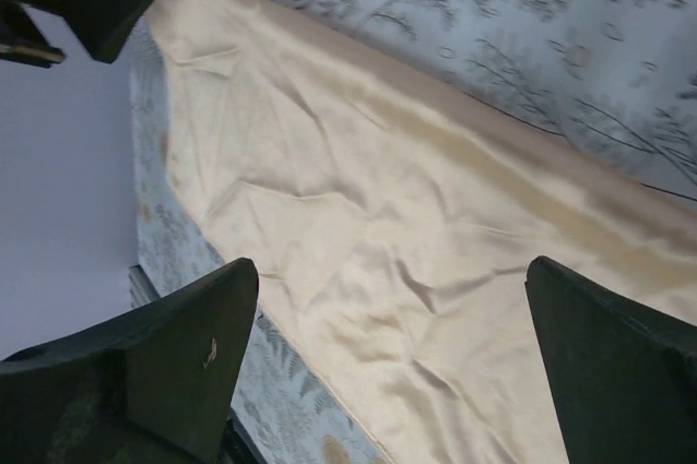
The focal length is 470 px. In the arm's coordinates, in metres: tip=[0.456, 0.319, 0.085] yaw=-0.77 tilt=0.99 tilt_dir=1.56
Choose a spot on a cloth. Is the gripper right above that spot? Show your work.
Cloth: at (391, 195)
Spot straight below the gripper: (528, 220)
Error right in the picture: about -0.086 m
Error up in the picture: about -0.001 m
Picture right, in the arm's axes = (cos(yaw), sin(yaw)) = (cos(-0.77), sin(-0.77)) = (0.718, -0.696)
Picture up, in the arm's axes = (-sin(yaw), cos(yaw)) = (0.696, 0.718)
Move = error right * picture right + error up * picture up = -0.086 * (0.718, -0.696) + (-0.001) * (0.696, 0.718) = (-0.062, 0.059) m
New position = tip + move = (0.456, 0.319) + (-0.062, 0.059) = (0.394, 0.378) m
Length of the move = sqrt((-0.062)^2 + 0.059^2) = 0.086 m
Lined up (within 0.02 m)? 0.086 >= 0.02, so no
